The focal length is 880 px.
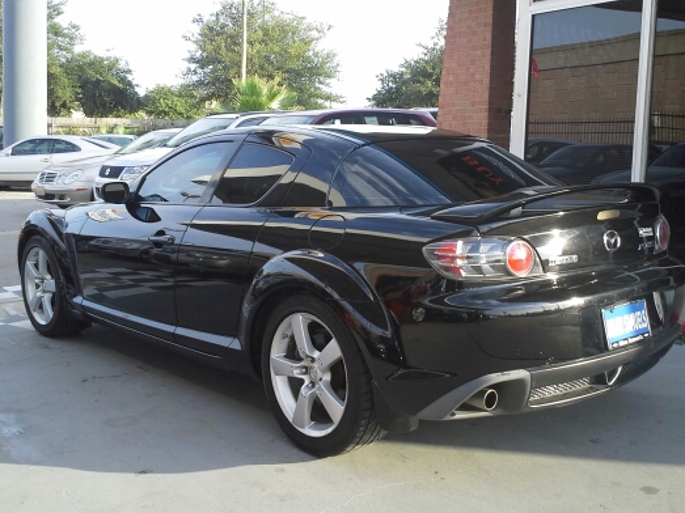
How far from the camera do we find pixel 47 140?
2099 cm

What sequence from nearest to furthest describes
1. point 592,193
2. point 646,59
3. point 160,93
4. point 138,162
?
1. point 592,193
2. point 646,59
3. point 138,162
4. point 160,93

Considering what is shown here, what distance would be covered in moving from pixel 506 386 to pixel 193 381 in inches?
95.6

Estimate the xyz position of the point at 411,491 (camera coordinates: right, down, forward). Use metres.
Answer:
(0.30, 1.02, 3.81)

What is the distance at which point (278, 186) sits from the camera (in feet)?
15.3

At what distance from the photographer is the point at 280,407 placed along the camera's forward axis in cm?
433

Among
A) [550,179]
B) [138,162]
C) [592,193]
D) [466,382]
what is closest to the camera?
[466,382]

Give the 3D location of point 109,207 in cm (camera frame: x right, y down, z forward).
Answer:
(-153, -32, 584)

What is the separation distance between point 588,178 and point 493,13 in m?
2.48

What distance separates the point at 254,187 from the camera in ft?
15.8

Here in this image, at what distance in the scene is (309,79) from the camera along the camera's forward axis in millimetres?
56828

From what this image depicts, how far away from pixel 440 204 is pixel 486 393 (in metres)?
0.96

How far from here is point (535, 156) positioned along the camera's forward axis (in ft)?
31.8

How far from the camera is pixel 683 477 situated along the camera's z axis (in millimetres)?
3921

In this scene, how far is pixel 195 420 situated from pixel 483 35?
7.06 m

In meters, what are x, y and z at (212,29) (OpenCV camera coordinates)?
(-8.00, -14.03, 54.56)

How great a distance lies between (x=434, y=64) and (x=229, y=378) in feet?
172

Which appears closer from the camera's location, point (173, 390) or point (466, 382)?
point (466, 382)

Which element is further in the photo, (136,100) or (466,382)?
(136,100)

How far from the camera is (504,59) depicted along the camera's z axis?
10415 mm

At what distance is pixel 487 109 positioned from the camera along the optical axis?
34.0 feet

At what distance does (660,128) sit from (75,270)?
5604 millimetres

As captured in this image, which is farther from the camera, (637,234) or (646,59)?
(646,59)
